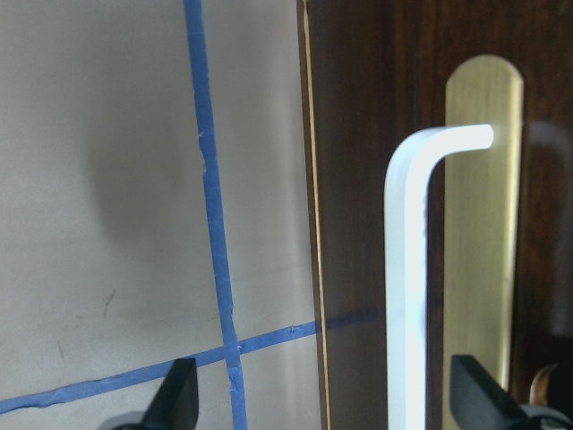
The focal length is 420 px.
In this image, the pale bar handle seen at column 407, row 270 sits on the gripper's right.
As shown by the wrist cam, the gripper reaches the pale bar handle seen at column 407, row 270 in aim by moving up.
